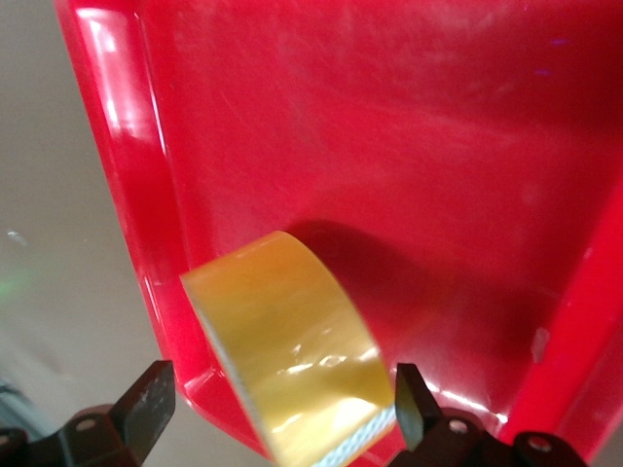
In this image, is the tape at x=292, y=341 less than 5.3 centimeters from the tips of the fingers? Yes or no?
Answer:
yes
